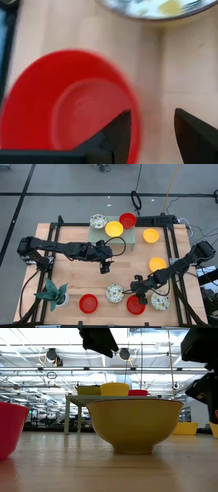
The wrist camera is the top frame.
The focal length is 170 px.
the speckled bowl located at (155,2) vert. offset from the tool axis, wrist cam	up by 7.3 centimetres
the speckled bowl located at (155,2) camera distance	15.1 centimetres
